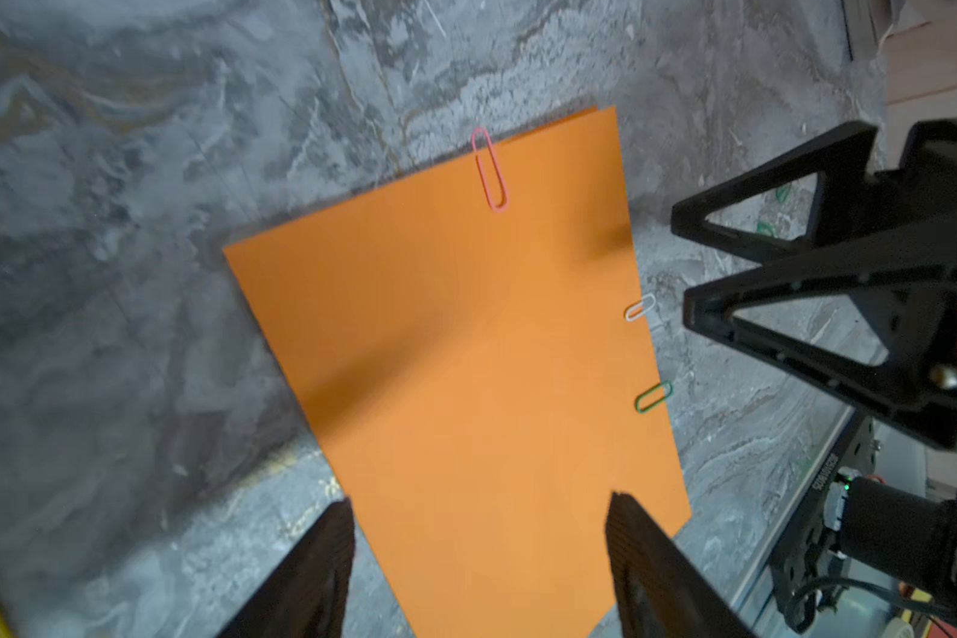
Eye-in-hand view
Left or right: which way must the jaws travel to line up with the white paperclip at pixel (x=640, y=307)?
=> Right.
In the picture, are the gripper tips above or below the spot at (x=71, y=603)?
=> Above.
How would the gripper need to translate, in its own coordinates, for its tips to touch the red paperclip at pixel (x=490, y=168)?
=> 0.3 centimetres right, 5.6 centimetres up and 8.7 centimetres forward.
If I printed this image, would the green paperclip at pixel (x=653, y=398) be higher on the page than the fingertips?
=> Yes.
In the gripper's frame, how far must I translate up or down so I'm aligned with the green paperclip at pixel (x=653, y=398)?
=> 5.6 centimetres down.
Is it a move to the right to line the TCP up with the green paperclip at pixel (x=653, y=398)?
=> Yes.
